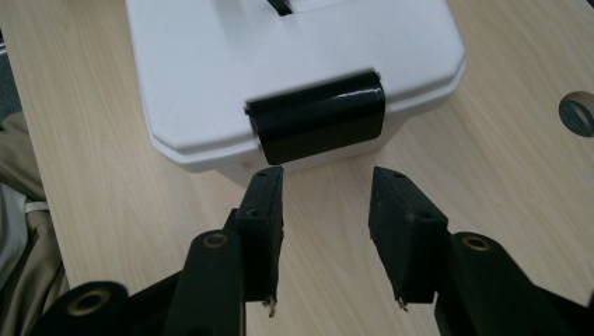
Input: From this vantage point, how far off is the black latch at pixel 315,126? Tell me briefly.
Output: About 15.5 cm from the camera.
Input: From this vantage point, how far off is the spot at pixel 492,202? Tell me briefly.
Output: About 28.4 cm from the camera.
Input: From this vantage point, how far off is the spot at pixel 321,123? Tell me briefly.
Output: About 15.4 cm from the camera.
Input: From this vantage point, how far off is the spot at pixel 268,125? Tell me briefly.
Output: About 15.1 cm from the camera.
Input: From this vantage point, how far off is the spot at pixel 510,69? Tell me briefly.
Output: About 31.6 cm from the camera.
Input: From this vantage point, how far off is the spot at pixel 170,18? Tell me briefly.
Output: About 16.5 cm from the camera.
